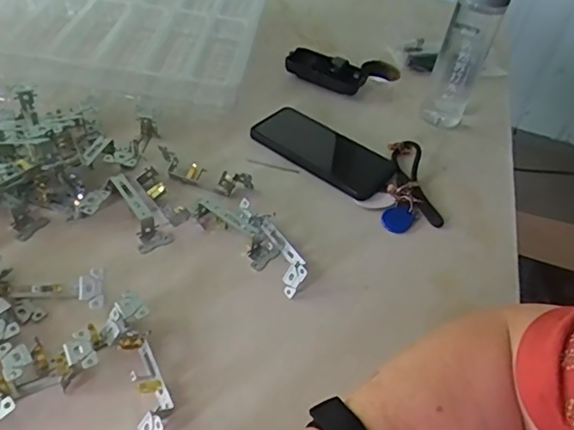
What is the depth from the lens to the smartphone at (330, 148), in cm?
60.6
